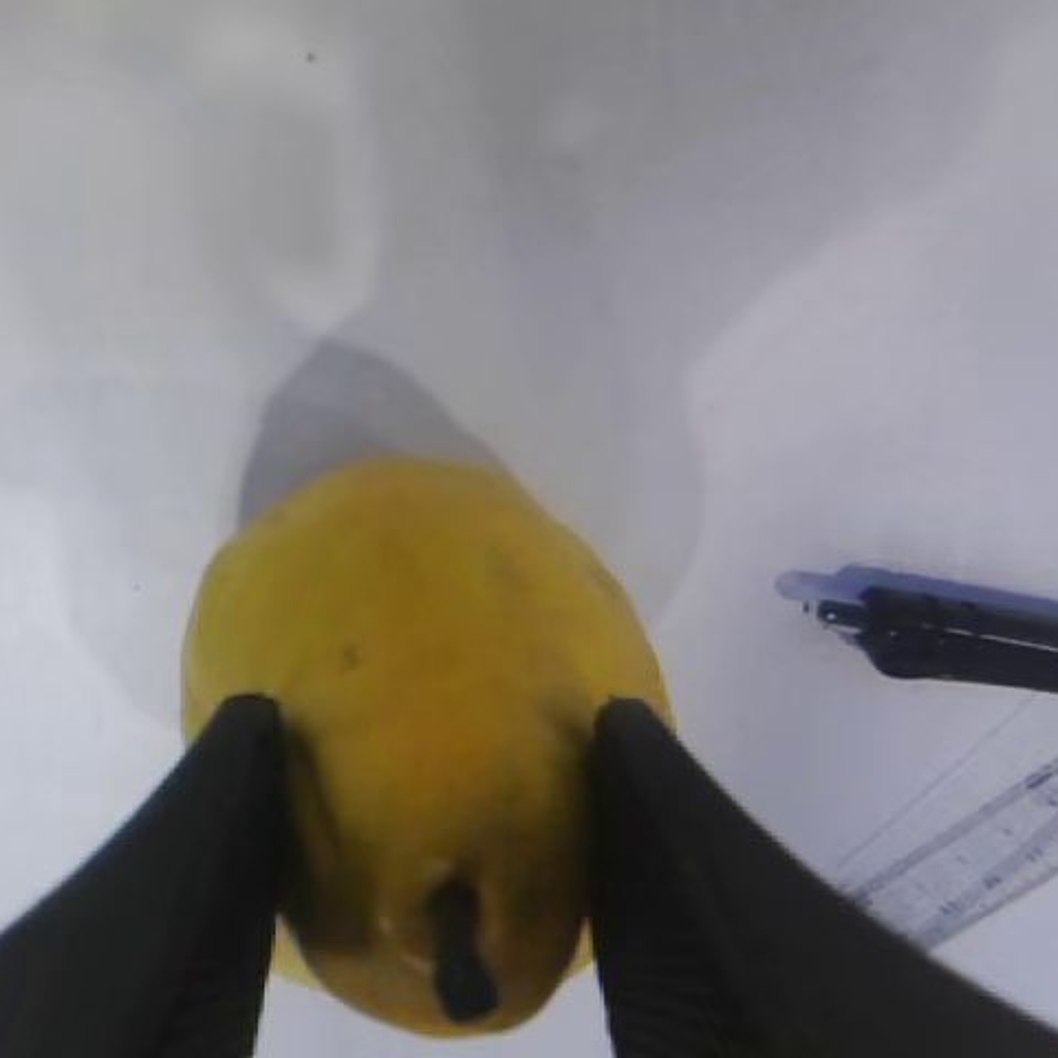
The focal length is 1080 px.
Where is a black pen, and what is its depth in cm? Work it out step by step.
Pixel: (915, 633)
Opposite edges: (963, 682), (973, 603)
Span in pixels = √((973 − 963)² + (682 − 603)²) = 80 px
Physical span ≈ 1.5 cm
Distance from the camera = focal length × physical span ÷ span in pixels = 1080 × 1.5 ÷ 80 = 20.2 cm
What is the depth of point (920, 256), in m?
0.17
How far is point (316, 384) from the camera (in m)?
0.17
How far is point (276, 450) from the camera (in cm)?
17.2
